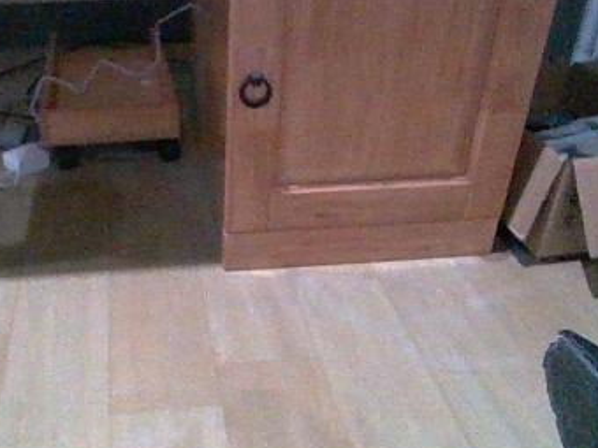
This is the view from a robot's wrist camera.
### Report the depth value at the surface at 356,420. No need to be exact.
~80 cm

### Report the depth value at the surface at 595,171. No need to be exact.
~98 cm

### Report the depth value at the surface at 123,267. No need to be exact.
~100 cm

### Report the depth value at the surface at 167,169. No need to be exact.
~123 cm

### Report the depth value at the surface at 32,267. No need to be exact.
~98 cm

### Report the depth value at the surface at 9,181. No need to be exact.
~117 cm

